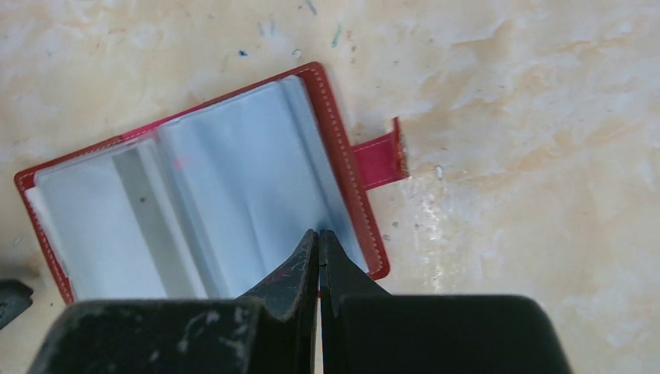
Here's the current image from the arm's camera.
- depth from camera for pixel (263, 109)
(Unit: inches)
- Close to 5.9 in.
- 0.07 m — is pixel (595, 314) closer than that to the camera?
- no
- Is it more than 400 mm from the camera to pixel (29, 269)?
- no
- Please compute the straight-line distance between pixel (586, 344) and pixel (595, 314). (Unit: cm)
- Around 1.5 cm, point to point.
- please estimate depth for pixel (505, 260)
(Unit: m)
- It's about 0.158 m away.
